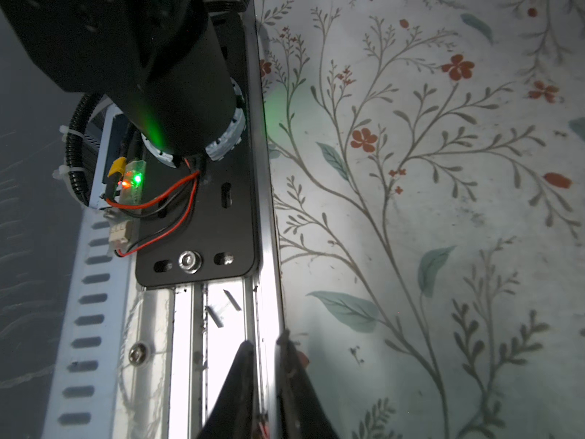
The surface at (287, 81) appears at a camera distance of 175 millimeters.
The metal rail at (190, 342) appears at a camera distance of 126 millimeters.
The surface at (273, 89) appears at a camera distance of 174 millimeters.
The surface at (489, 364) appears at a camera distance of 118 millimeters.
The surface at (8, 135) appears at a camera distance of 176 millimeters.
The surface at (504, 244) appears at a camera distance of 133 millimeters.
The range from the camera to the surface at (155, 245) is 135 millimeters.
